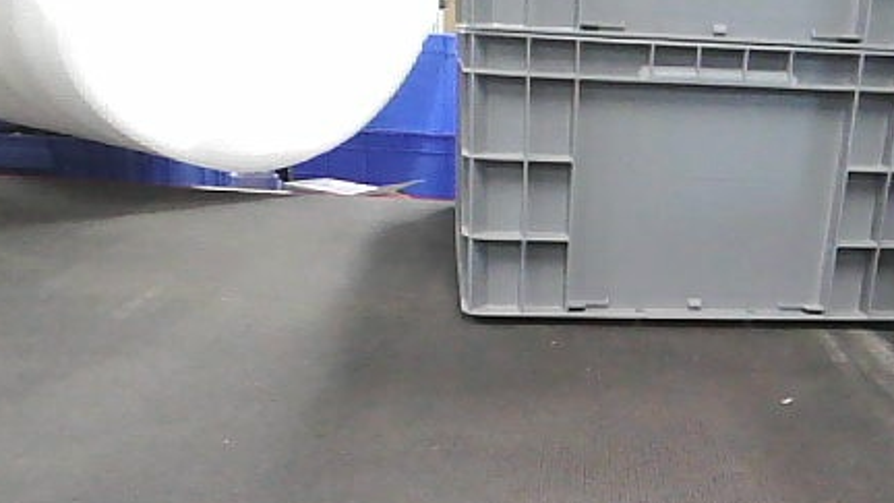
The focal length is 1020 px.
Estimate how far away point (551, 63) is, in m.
0.793
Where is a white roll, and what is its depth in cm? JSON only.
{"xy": [210, 44], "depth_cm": 118.0}
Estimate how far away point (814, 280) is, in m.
0.874
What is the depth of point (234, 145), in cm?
124.7
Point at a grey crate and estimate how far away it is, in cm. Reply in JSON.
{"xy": [648, 179], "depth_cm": 83.3}
